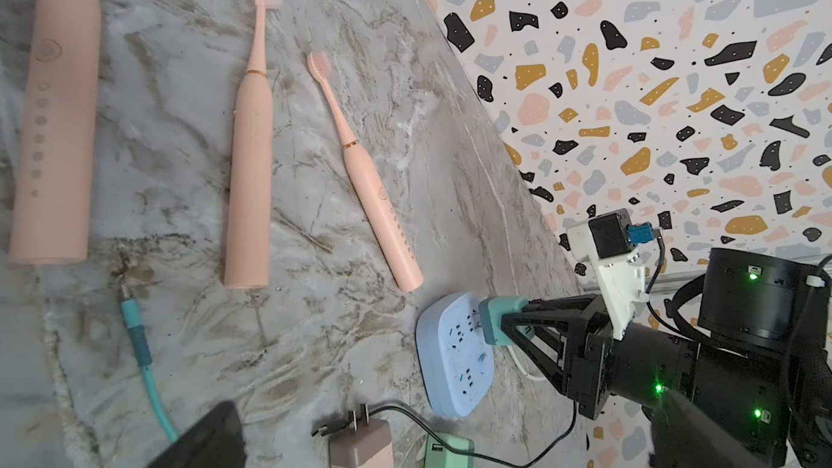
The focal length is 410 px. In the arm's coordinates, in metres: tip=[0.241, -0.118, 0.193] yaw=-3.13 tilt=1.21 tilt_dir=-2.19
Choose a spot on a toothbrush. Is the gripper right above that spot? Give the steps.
Toothbrush: pixel (358, 161)
Going straight down, the gripper lands at: (104, 395)
Gap right in the picture: about 0.133 m
Gap up in the picture: about 0.162 m
Picture right, in the arm's axes = (cos(yaw), sin(yaw)) = (cos(-3.13), sin(-3.13)) = (-1.000, -0.012)
Picture up, in the arm's axes = (-sin(yaw), cos(yaw)) = (0.012, -1.000)
Move = gap right * picture right + gap up * picture up = 0.133 * (-1.000, -0.012) + 0.162 * (0.012, -1.000) = (-0.131, -0.164) m
Target = tip + move = (0.241, -0.118) + (-0.131, -0.164) = (0.110, -0.282) m
Length of the move = sqrt((-0.131)^2 + (-0.164)^2) = 0.210 m
Lined up (within 0.02 m)? 0.210 >= 0.02, so no
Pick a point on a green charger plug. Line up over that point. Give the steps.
Green charger plug: pixel (446, 467)
Going straight down, the gripper lands at: (104, 395)
Gap right in the picture: about 0.256 m
Gap up in the picture: about -0.064 m
Picture right, in the arm's axes = (cos(yaw), sin(yaw)) = (cos(-3.13), sin(-3.13)) = (-1.000, -0.012)
Picture up, in the arm's axes = (-sin(yaw), cos(yaw)) = (0.012, -1.000)
Move = gap right * picture right + gap up * picture up = 0.256 * (-1.000, -0.012) + (-0.064) * (0.012, -1.000) = (-0.257, 0.061) m
Target = tip + move = (0.241, -0.118) + (-0.257, 0.061) = (-0.016, -0.057) m
Length of the move = sqrt((-0.257)^2 + 0.061^2) = 0.264 m
Lined up before moving (within 0.02 m)? 0.264 >= 0.02, so no
